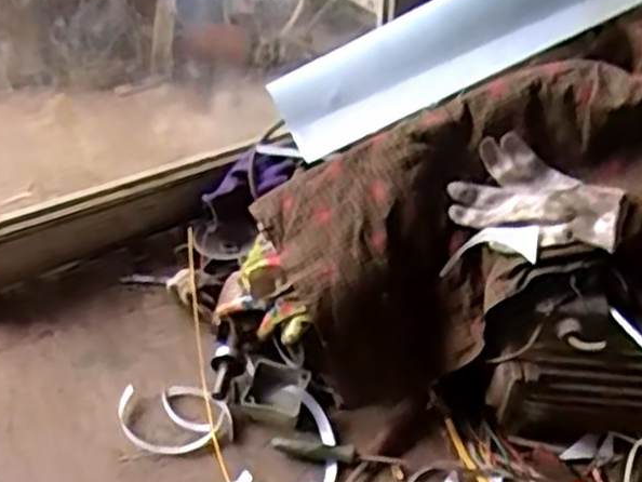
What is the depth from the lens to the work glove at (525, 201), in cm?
93.6
